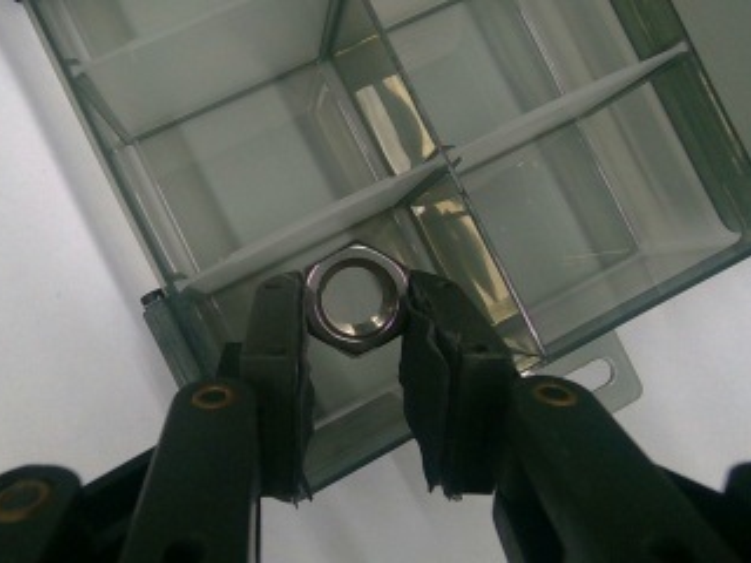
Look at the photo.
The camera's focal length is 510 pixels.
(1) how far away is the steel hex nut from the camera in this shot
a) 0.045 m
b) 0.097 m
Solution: b)
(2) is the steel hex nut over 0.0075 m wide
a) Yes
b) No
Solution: a)
